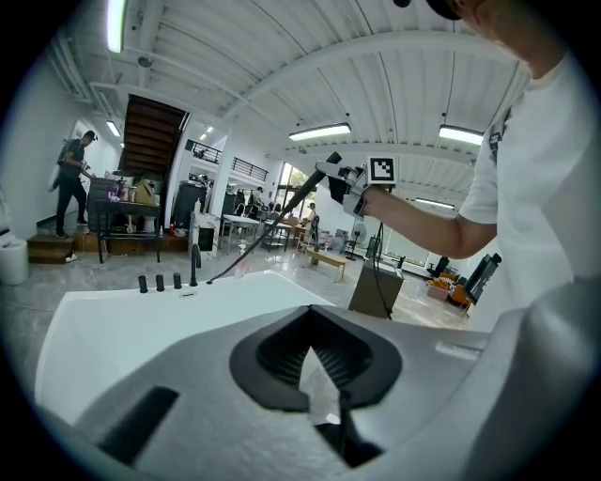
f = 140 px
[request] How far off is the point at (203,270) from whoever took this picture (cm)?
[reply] 195.2 centimeters.
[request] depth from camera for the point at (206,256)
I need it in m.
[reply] 2.302 meters.
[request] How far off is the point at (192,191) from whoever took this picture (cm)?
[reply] 233.5 centimeters.
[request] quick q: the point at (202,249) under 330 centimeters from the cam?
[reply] Yes.
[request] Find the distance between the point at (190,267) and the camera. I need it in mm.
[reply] 1876 millimeters.
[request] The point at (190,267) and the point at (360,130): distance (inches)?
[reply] 146.4 inches.
